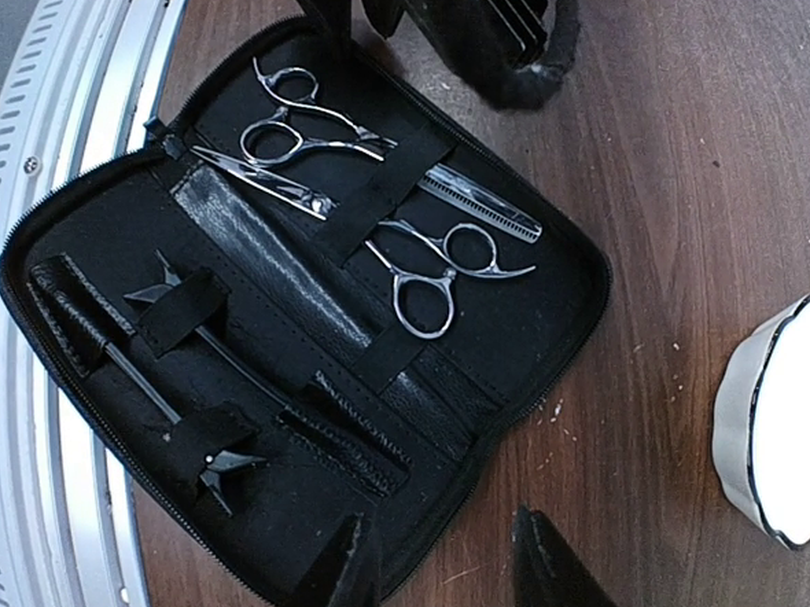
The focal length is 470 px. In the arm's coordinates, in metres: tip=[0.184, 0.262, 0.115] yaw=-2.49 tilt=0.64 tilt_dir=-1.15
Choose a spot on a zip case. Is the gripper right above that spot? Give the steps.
Zip case: at (214, 322)
Where the gripper would land: (409, 463)
Gap right in the picture ≈ -0.079 m
Gap up in the picture ≈ 0.056 m
Picture right, in the arm's axes = (cos(yaw), sin(yaw)) = (cos(-2.49), sin(-2.49)) = (-0.795, -0.606)
Picture up, in the arm's axes = (-sin(yaw), cos(yaw)) = (0.606, -0.795)
Move = gap right * picture right + gap up * picture up = -0.079 * (-0.795, -0.606) + 0.056 * (0.606, -0.795) = (0.097, 0.003) m
Goal = tip + move = (0.184, 0.262) + (0.097, 0.003) = (0.281, 0.265) m
Length of the move = sqrt(0.097^2 + 0.003^2) = 0.097 m
Lined up (within 0.02 m)? 0.097 >= 0.02, so no
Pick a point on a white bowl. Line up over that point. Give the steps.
White bowl: at (794, 397)
Where the gripper would land: (409, 463)
Gap right in the picture ≈ 0.184 m
Gap up in the picture ≈ 0.014 m
Picture right, in the arm's axes = (cos(yaw), sin(yaw)) = (cos(-2.49), sin(-2.49)) = (-0.795, -0.606)
Picture up, in the arm's axes = (-sin(yaw), cos(yaw)) = (0.606, -0.795)
Move = gap right * picture right + gap up * picture up = 0.184 * (-0.795, -0.606) + 0.014 * (0.606, -0.795) = (-0.138, -0.123) m
Goal = tip + move = (0.184, 0.262) + (-0.138, -0.123) = (0.046, 0.139) m
Length of the move = sqrt((-0.138)^2 + (-0.123)^2) = 0.185 m
Lined up already (within 0.02 m)? 0.185 >= 0.02, so no
